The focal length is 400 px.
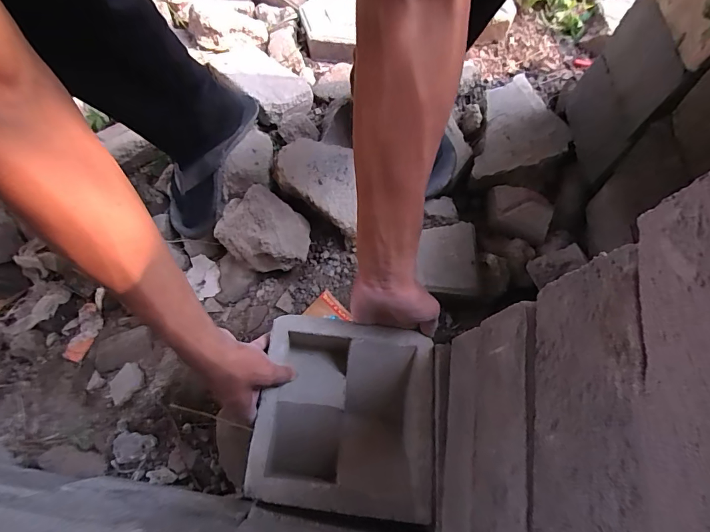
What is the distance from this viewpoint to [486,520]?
0.299 m

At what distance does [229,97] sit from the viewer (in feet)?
2.104

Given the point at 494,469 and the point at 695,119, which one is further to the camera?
the point at 695,119

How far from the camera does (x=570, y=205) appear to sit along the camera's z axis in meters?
0.658

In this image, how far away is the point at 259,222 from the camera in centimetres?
57.4

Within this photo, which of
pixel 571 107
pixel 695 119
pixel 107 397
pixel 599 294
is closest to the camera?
pixel 599 294

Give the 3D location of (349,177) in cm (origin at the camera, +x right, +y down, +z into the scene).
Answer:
(-1.2, -14.0, 62.5)

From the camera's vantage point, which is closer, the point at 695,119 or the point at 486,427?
the point at 486,427

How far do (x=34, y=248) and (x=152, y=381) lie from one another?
309 millimetres

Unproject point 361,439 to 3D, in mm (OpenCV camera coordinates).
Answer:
(4, 193, 455)

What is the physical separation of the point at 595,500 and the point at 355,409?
311mm

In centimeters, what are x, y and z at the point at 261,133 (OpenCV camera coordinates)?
(-17.3, -24.2, 71.0)

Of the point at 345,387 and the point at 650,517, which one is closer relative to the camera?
the point at 650,517

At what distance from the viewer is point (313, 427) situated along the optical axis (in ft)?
1.562

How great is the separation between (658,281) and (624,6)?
0.984m

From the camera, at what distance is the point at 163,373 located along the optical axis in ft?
1.833

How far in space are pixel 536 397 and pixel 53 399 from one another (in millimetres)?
644

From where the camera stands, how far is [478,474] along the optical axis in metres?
0.326

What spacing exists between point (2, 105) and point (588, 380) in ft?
1.186

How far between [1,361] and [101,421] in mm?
224

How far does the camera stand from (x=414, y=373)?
480mm

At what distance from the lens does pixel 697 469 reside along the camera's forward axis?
136mm

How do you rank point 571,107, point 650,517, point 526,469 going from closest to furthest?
1. point 650,517
2. point 526,469
3. point 571,107
